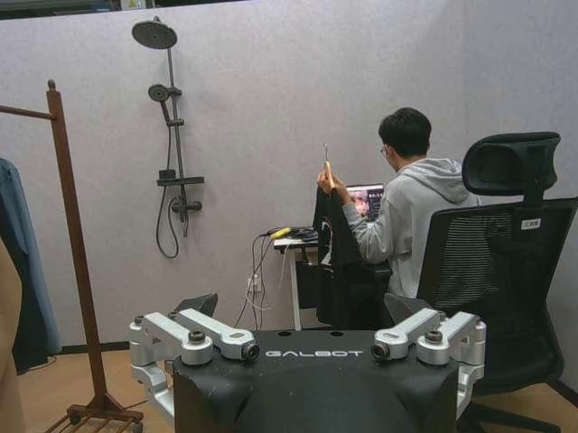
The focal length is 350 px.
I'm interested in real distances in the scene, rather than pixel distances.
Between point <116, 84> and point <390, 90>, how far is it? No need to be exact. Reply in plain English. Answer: About 1.7 m apart.
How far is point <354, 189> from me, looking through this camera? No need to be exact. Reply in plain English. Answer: 2.1 m, roughly.
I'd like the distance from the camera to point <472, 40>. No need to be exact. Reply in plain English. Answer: I'd estimate 2.1 m.
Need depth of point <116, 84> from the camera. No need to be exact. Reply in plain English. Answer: About 2.2 m from the camera.
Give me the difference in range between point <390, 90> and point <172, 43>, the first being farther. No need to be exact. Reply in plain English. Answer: I'd say 0.3 m.
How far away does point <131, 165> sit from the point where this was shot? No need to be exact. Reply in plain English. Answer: Roughly 2.3 m from the viewpoint.
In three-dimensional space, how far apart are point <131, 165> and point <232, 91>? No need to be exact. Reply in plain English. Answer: About 0.8 m, straight-line.
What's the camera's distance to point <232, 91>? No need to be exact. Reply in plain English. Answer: Roughly 2.2 m from the viewpoint.
